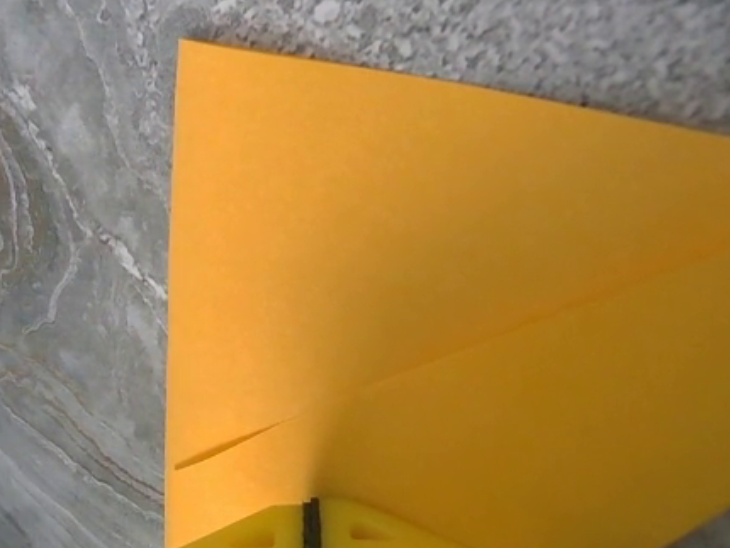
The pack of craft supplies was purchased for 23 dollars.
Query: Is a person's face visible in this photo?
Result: No, there is no face visible in this photo.
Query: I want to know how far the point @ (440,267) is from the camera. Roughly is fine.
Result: 73 mm
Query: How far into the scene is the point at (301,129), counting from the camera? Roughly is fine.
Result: 78 mm
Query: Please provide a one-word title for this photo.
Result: Paper
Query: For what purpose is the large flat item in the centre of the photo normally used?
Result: Writing, drawing or crafts
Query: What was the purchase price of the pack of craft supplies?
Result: The pack of craft supplies cost 23 dollars.
